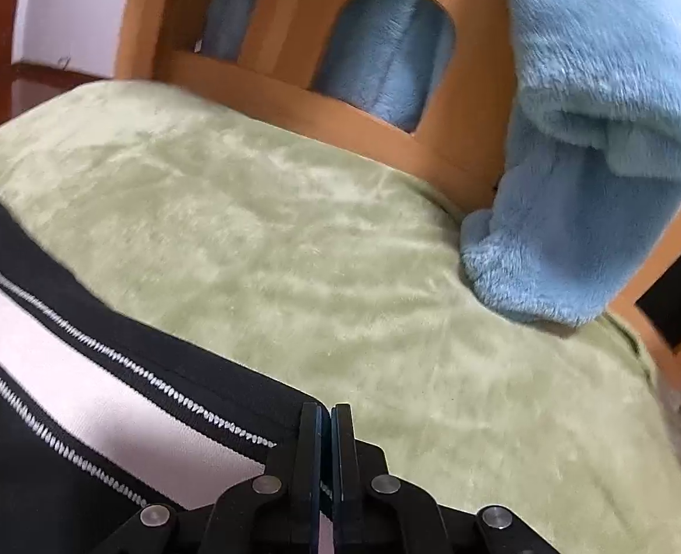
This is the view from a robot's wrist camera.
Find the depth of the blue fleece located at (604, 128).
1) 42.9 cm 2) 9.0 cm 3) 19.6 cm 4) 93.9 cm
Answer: 3
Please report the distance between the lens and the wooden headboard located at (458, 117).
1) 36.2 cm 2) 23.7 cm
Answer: 1
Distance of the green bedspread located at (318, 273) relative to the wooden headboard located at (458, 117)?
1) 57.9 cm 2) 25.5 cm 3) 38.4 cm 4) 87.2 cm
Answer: 2
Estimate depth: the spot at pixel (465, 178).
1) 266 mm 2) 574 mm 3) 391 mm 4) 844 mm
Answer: 3
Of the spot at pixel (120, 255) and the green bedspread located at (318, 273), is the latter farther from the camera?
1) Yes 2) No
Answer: 1
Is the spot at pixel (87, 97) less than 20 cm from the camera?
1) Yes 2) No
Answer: 2
